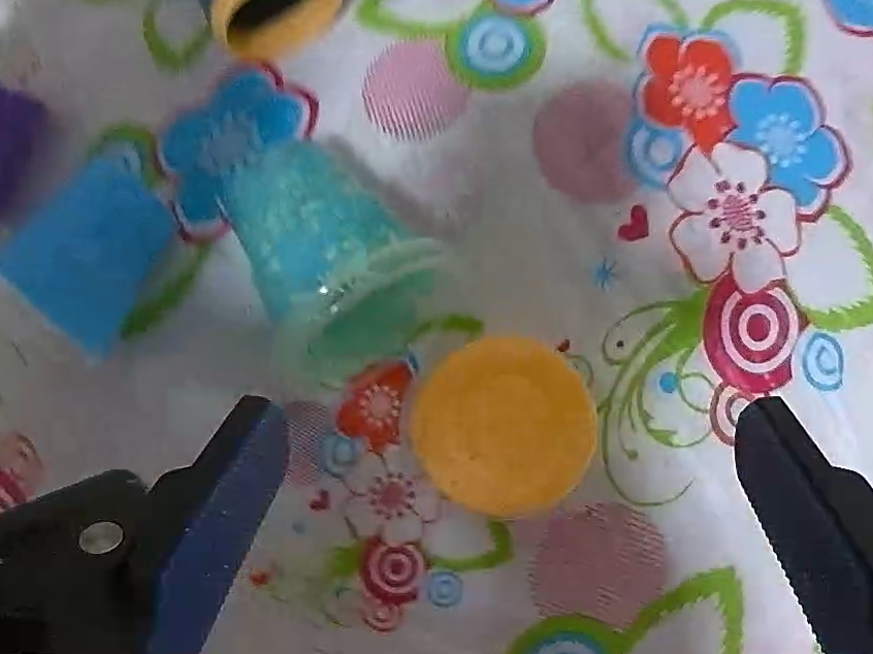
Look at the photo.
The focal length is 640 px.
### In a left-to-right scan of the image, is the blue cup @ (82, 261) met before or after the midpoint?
before

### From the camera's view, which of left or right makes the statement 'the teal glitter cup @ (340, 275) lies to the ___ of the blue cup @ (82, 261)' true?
right

